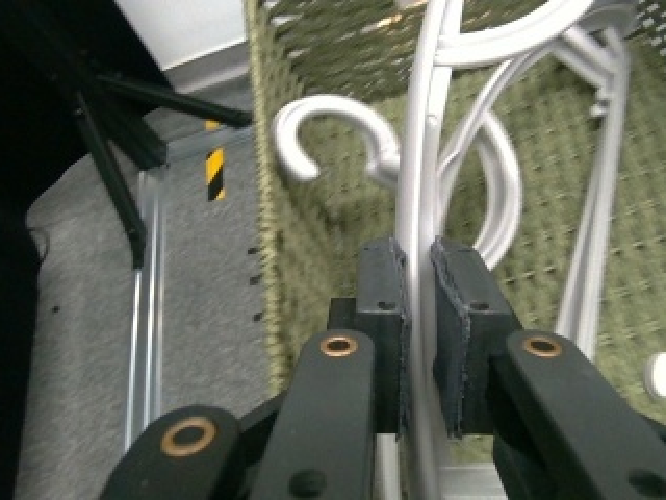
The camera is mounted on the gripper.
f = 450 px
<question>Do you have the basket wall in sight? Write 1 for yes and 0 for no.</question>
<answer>1</answer>
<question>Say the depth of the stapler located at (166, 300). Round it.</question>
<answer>There isn't a stapler in this view.</answer>
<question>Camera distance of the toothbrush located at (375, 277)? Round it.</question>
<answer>This photo doesn't show any toothbrush.</answer>
